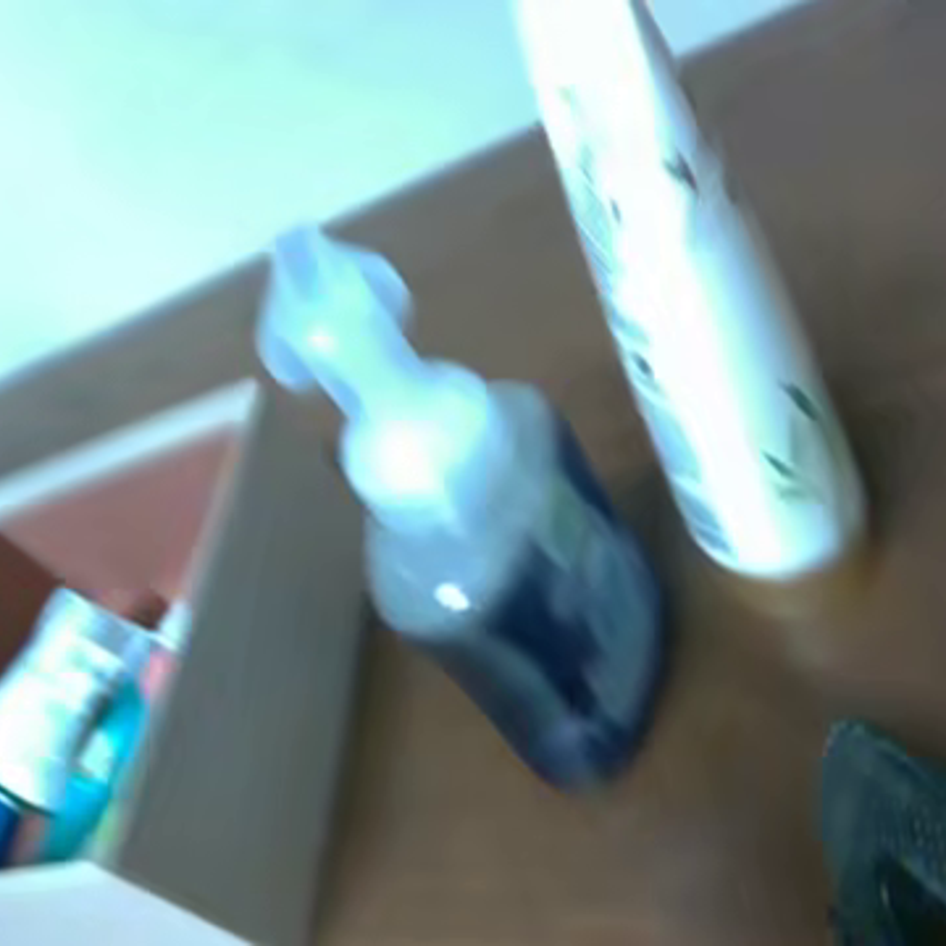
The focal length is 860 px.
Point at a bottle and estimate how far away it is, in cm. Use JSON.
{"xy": [511, 576], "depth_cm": 20.5}
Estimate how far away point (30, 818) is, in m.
0.38
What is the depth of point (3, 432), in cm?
73.6
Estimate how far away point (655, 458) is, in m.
0.32
